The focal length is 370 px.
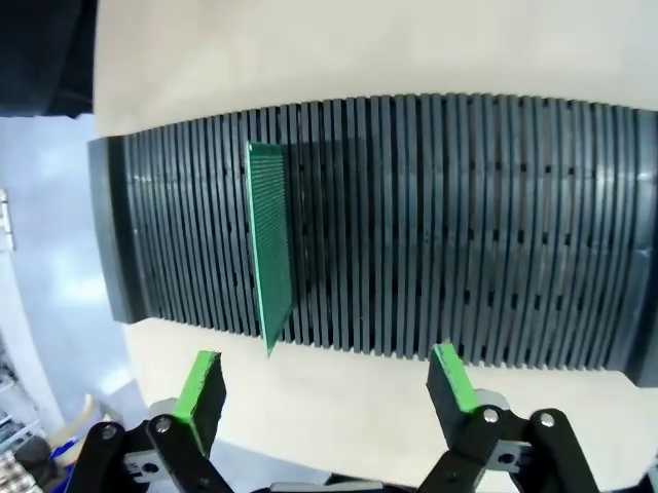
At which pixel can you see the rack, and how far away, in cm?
(463,227), 21.9 cm

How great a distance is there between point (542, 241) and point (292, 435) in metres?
0.284

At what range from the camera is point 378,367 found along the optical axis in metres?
0.273

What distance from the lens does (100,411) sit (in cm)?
213.7

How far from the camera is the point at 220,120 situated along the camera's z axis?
25.9 centimetres

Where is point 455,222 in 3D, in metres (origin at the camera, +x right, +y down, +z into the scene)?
(0.078, -0.018, 0.220)

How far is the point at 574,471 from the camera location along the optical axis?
0.073m

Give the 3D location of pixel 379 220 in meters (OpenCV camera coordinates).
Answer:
(0.033, -0.020, 0.236)

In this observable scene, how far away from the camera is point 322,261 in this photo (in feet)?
0.847

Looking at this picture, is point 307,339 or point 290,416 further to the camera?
point 290,416

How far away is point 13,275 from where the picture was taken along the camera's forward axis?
222.8 centimetres

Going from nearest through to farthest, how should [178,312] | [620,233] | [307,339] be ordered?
[620,233]
[307,339]
[178,312]

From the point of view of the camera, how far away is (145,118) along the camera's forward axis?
0.310 meters

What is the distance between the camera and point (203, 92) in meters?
0.283

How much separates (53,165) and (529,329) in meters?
2.334

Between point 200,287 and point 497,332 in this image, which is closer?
point 497,332

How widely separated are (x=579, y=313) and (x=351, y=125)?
19.4 centimetres

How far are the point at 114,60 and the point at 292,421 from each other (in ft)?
1.344

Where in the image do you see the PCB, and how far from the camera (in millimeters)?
[269, 248], 220 millimeters
